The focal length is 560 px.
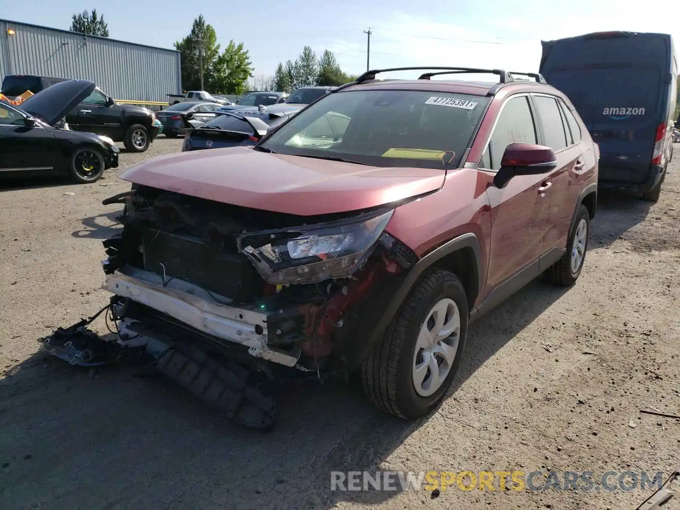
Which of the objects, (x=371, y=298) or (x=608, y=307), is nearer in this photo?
(x=371, y=298)

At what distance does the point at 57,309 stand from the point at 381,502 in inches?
123

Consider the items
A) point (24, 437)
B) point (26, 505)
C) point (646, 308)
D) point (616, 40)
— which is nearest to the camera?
point (26, 505)

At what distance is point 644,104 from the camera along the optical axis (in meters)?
8.93

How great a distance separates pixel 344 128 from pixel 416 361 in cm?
184

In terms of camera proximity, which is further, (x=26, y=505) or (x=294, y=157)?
(x=294, y=157)

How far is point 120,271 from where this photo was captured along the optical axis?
3266 millimetres

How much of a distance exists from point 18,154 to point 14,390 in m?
7.44

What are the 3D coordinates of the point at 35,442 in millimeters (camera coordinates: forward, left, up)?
(2791, 1522, -936)

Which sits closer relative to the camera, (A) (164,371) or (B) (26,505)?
(B) (26,505)

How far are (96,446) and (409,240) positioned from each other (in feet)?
6.08

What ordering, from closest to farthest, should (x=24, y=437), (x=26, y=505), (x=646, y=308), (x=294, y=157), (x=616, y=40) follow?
1. (x=26, y=505)
2. (x=24, y=437)
3. (x=294, y=157)
4. (x=646, y=308)
5. (x=616, y=40)

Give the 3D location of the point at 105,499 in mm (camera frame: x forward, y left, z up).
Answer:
(2430, 1020, -1062)

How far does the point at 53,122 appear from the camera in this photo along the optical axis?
32.8 ft

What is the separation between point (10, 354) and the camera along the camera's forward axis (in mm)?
3648

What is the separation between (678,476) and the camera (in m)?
2.76

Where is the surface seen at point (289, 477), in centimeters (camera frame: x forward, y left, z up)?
(262, 24, -105)

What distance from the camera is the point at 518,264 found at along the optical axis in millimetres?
3975

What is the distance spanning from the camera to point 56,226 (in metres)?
7.03

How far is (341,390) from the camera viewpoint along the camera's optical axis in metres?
3.43

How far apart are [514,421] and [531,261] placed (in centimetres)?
143

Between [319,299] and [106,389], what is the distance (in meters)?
1.59

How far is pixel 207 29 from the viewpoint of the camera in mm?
71188
